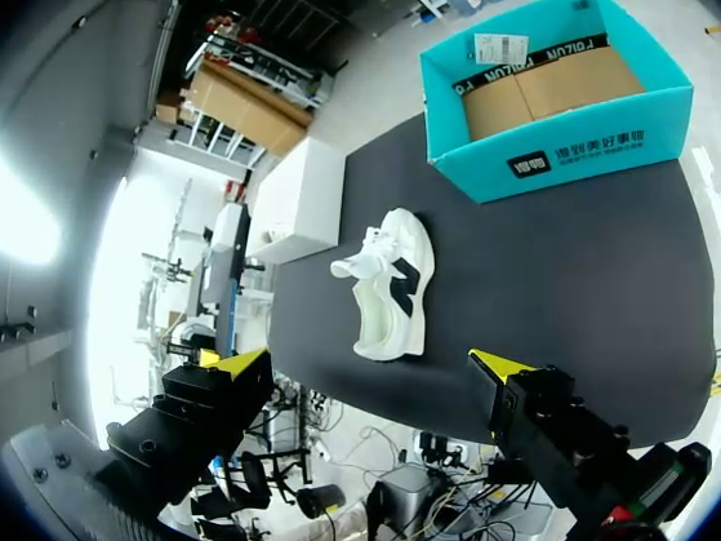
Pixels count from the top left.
Q: Looking at this photo, what's the depth of the surface at (275, 233)? In m, please. Round it. Digits only.
A: 0.9
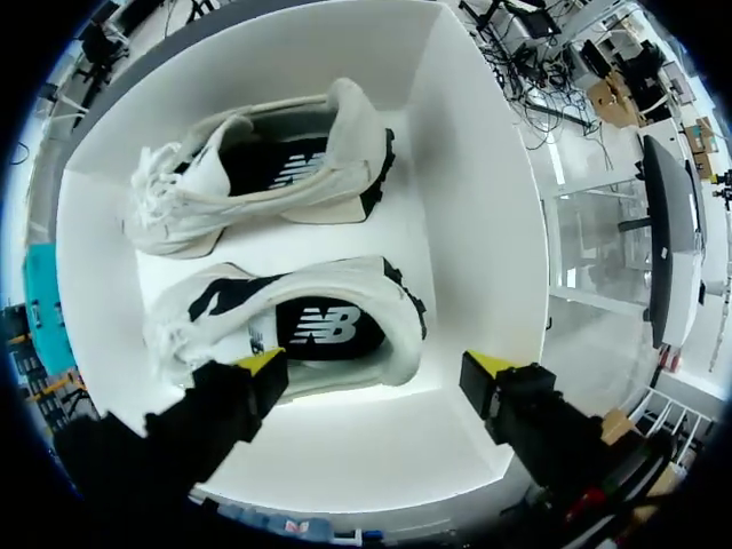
Q: Looking at this photo, what's the depth of the surface at (500, 136)? In m, please. Round it. Digits only.
A: 0.1
